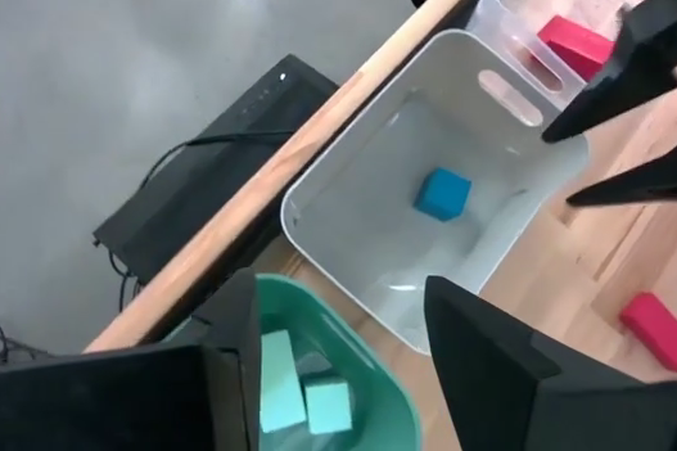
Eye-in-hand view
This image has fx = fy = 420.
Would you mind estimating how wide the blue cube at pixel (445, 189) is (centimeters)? 3.4 centimeters
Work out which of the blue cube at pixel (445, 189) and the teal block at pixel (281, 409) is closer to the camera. the teal block
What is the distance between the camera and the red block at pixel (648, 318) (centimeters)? 33.8 centimeters
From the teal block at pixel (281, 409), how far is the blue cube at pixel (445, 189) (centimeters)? 19.4 centimeters
